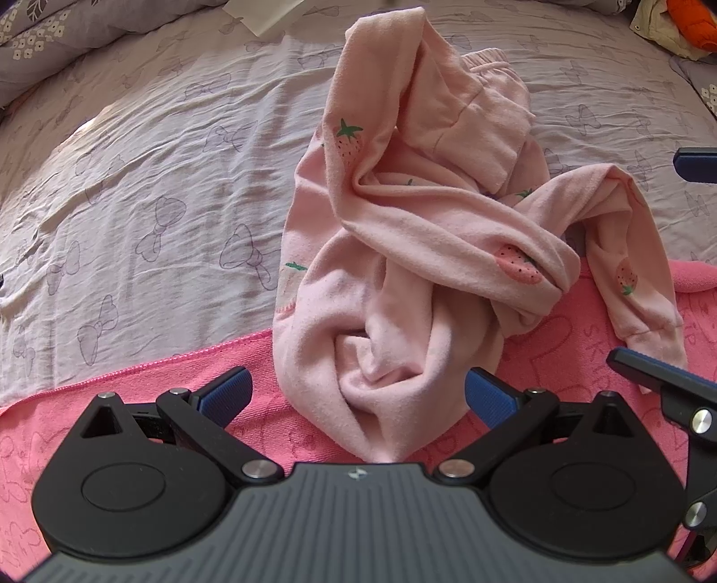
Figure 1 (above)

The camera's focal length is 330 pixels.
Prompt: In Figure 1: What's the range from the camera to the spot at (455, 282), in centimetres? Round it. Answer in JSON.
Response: {"answer_cm": 16}

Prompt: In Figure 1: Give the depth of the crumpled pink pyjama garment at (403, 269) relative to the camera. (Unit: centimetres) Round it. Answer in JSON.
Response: {"answer_cm": 18}

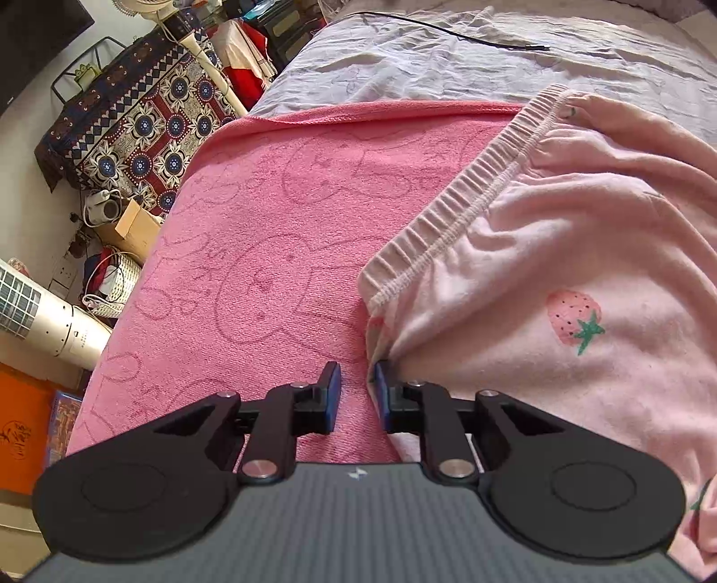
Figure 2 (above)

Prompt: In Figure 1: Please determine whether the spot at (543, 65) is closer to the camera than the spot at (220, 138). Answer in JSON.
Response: {"answer": false}

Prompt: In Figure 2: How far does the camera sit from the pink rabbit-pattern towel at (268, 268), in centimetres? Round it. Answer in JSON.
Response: {"answer_cm": 20}

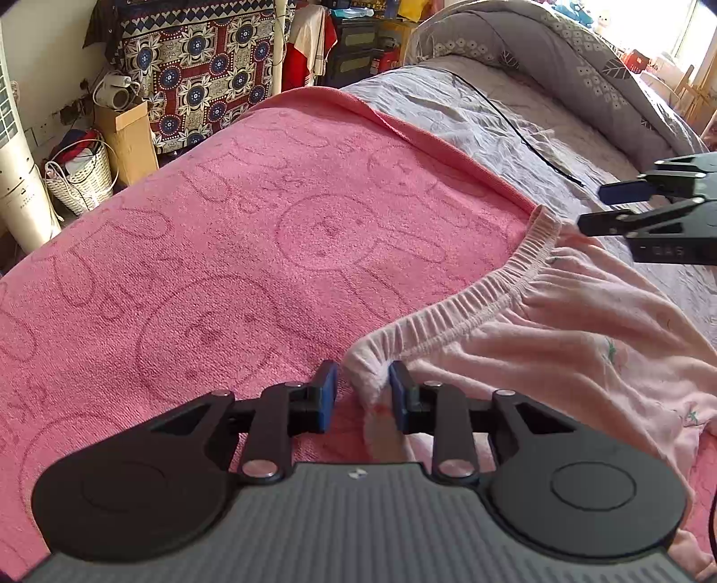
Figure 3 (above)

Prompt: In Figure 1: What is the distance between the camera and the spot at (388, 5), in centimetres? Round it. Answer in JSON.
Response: {"answer_cm": 32}

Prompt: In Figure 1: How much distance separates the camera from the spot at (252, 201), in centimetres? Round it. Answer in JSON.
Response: {"answer_cm": 24}

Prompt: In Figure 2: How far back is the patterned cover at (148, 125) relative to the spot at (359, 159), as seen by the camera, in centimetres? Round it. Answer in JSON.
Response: {"answer_cm": 63}

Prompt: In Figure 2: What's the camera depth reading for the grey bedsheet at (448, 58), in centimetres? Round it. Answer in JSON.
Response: {"answer_cm": 28}

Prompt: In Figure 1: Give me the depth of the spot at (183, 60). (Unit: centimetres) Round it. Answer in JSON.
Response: {"answer_cm": 29}

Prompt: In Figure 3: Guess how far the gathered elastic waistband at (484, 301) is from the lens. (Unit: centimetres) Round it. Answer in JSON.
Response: {"answer_cm": 18}

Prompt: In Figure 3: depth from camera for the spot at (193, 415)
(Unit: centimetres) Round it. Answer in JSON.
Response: {"answer_cm": 8}

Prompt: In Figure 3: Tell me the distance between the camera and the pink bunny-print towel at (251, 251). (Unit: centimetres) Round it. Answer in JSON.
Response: {"answer_cm": 18}

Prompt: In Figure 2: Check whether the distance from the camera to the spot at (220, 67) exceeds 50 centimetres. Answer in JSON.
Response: {"answer": true}

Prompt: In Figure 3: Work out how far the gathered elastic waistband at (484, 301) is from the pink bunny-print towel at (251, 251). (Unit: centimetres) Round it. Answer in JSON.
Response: {"answer_cm": 13}

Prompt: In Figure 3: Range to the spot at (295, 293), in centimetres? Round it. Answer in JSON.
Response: {"answer_cm": 17}

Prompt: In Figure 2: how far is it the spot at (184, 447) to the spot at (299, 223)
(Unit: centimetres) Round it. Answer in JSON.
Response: {"answer_cm": 17}

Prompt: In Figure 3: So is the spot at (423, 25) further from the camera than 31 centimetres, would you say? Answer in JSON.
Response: {"answer": true}

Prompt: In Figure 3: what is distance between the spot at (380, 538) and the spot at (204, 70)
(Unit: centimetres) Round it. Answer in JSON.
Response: {"answer_cm": 127}

